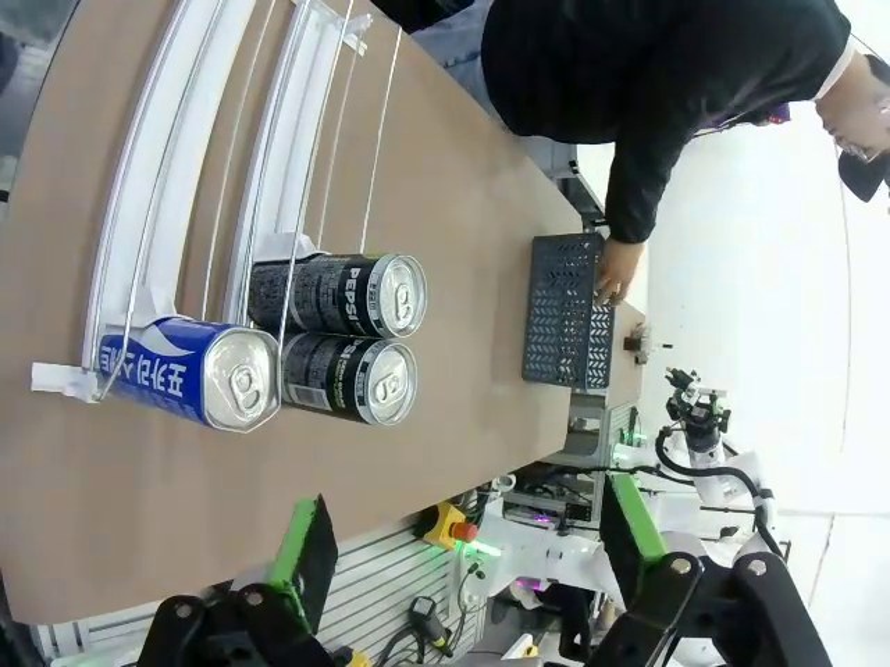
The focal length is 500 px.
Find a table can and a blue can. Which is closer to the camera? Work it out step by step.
Table can: at (344, 375), depth ≈ 30.7 cm
Blue can: at (209, 374), depth ≈ 20.8 cm
Comparison: 20.8 < 30.7
Closer to the camera: blue can
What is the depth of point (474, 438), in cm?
78.7
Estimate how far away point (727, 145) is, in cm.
419.6
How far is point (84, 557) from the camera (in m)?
0.262
